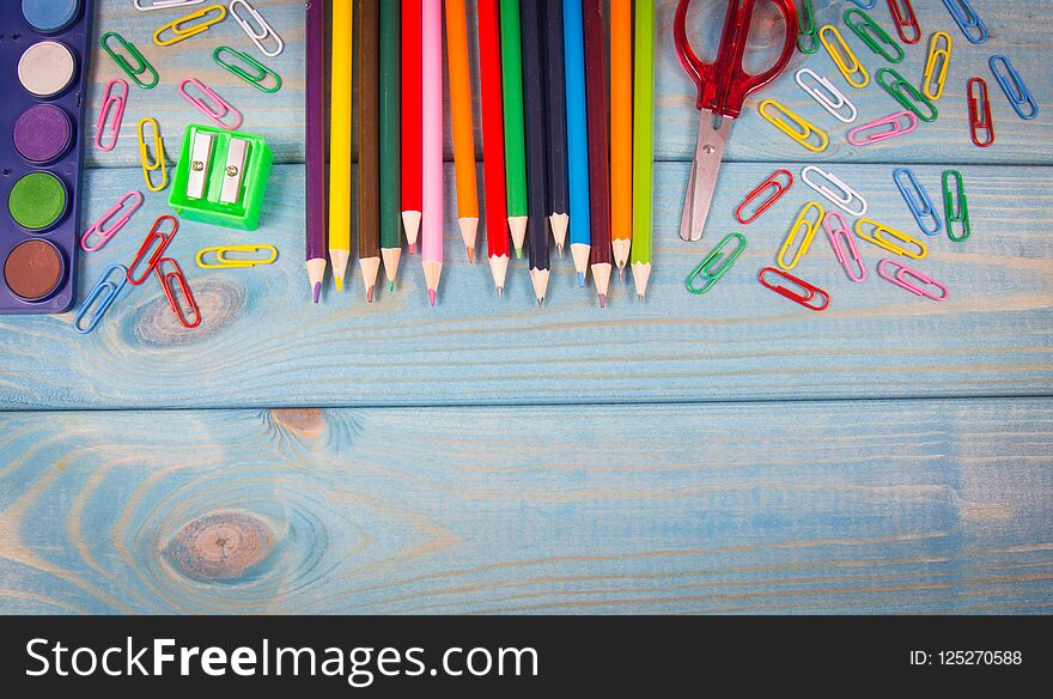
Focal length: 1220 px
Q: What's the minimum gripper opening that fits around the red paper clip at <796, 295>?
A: 0.8 centimeters
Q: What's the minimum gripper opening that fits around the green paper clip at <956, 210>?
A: 0.9 centimeters
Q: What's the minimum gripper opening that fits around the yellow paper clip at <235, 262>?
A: 0.8 centimeters
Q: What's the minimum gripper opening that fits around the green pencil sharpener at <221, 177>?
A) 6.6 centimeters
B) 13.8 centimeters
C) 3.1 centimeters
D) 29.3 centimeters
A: C)
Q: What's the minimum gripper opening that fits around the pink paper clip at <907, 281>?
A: 0.8 centimeters
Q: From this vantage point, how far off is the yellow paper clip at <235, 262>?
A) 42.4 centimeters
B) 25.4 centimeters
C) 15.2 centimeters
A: A)
